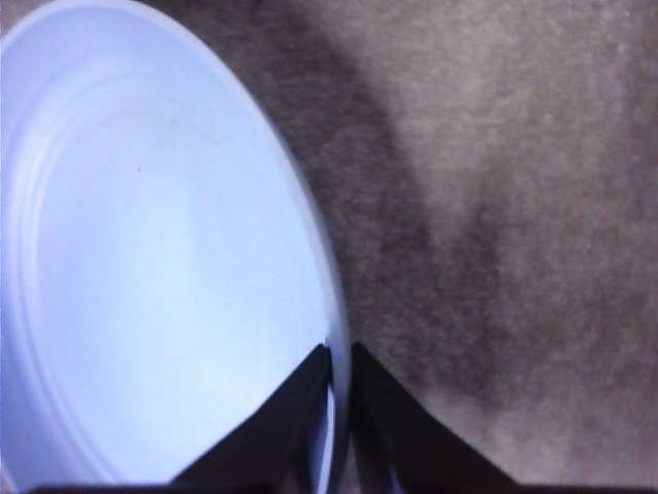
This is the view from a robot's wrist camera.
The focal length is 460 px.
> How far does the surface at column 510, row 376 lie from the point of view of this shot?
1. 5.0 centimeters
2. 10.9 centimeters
2. 10.9 centimeters
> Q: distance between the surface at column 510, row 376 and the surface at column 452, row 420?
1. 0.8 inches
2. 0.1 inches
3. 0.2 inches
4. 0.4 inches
1. 0.8 inches
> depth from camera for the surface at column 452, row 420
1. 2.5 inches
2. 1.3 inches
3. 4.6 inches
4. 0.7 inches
3. 4.6 inches
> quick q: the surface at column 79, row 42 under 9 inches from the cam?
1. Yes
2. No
1. Yes
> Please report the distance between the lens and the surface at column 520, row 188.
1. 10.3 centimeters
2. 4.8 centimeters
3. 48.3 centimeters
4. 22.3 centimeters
1. 10.3 centimeters
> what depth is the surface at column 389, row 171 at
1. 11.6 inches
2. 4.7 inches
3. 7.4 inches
2. 4.7 inches
